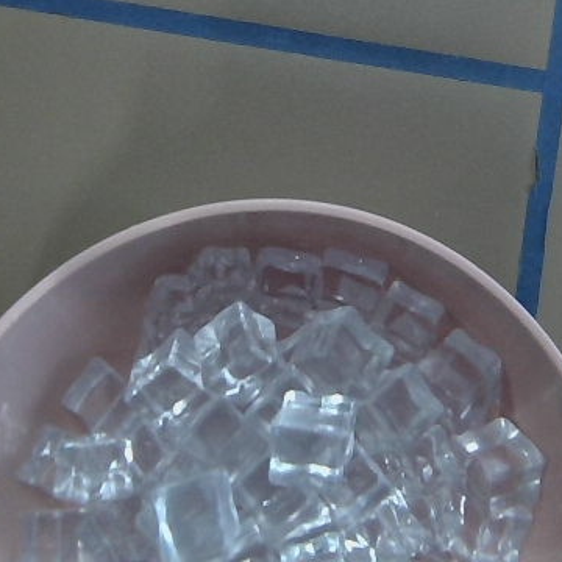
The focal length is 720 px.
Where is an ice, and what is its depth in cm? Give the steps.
Pixel: (311, 428)
Edge pixels: (309, 483), (314, 397)
Span in the image = sqrt((314 - 309)**2 + (483 - 397)**2) = 86 px
Real span ~ 2.8 cm
Depth = focal length * real span / span in the image = 720 * 2.8 / 86 = 23.4 cm
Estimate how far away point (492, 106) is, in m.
0.309
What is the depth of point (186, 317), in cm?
25.4
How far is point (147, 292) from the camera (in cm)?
25.8
